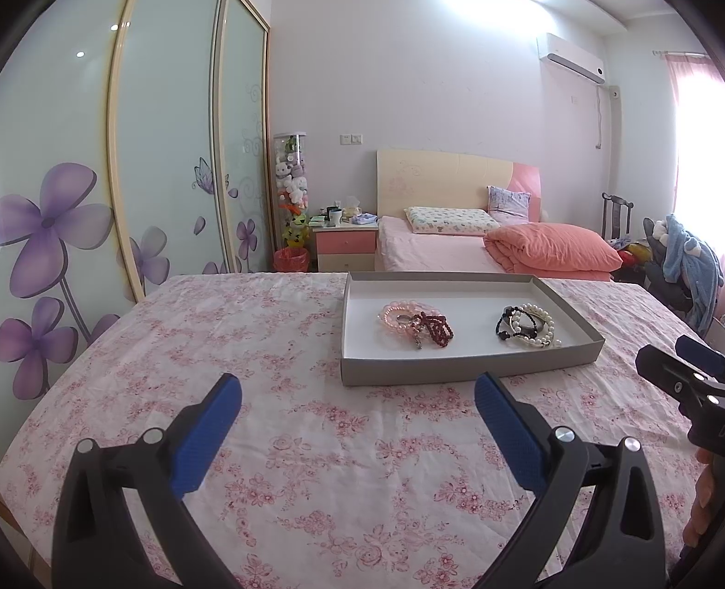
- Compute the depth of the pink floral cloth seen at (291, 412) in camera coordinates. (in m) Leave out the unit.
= 0.235
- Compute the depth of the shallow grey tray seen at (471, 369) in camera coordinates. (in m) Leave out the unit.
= 0.257
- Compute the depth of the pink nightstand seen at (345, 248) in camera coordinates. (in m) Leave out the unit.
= 2.056
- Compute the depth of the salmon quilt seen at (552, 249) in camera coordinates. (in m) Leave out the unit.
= 1.106
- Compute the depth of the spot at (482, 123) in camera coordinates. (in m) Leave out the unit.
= 1.928
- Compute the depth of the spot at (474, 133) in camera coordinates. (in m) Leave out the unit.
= 1.970
